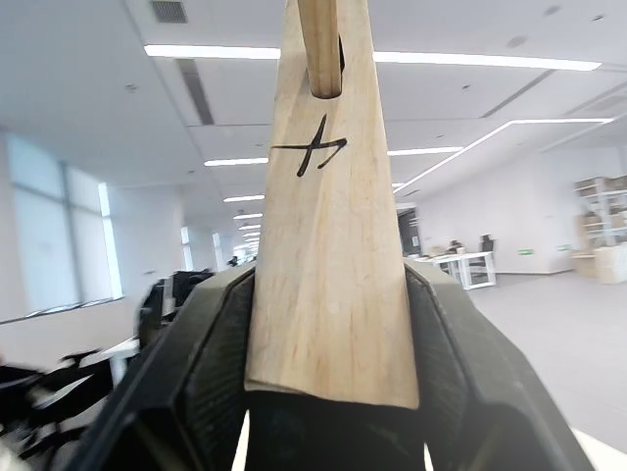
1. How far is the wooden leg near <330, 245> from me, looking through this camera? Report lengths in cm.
8.0 centimetres
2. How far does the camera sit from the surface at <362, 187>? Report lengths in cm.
8.8 centimetres
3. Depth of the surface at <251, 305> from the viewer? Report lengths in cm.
7.9 centimetres
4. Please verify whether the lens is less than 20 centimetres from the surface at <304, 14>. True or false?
true
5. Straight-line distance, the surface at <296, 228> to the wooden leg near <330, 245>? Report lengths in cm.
1.1 centimetres
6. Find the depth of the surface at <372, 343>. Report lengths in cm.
7.0 centimetres
